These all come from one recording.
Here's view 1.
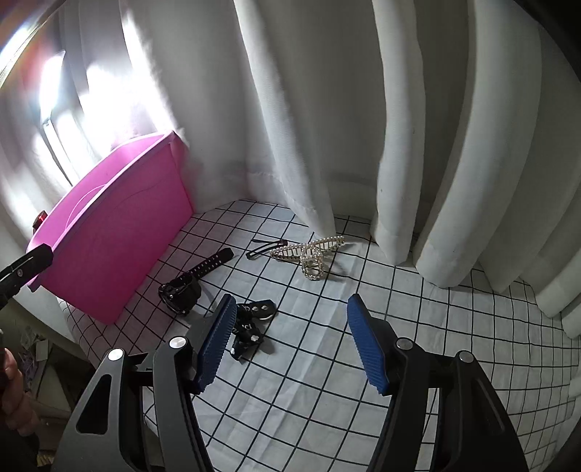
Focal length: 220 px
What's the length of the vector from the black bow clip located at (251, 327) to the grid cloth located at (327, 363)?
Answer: about 0.110 meters
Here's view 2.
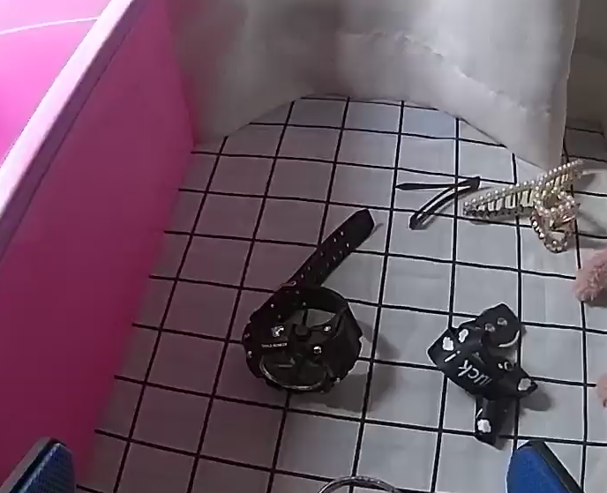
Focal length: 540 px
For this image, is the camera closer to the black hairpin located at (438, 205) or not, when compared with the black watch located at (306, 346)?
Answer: no
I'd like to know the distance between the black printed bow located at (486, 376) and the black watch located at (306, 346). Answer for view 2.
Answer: about 0.105 meters
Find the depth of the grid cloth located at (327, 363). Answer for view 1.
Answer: about 0.254 meters
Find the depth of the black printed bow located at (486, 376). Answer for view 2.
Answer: about 0.290 meters
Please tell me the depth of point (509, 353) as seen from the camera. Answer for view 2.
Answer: about 0.323 meters
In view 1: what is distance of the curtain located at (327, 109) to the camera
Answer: about 0.265 meters
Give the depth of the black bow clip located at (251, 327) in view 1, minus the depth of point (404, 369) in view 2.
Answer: -0.052 meters
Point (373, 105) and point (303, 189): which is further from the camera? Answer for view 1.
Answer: point (303, 189)
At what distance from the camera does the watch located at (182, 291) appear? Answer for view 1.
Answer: about 0.287 meters
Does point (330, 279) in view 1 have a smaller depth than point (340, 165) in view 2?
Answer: yes
